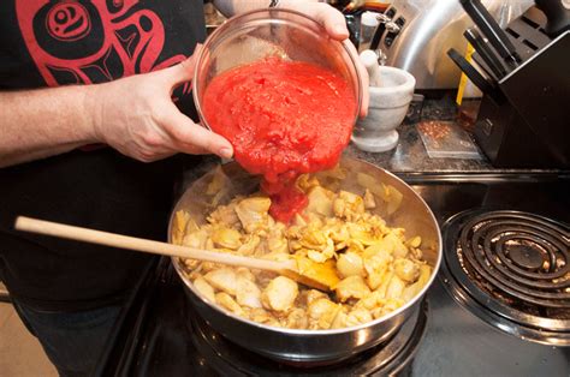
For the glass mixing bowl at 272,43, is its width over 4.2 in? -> yes
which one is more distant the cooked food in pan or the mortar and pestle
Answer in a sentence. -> Depth comparison of the cooked food in pan and the mortar and pestle: the farther is the mortar and pestle.
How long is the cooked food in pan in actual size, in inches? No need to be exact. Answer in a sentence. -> The real-world length of the cooked food in pan comes to approximately 11 in.
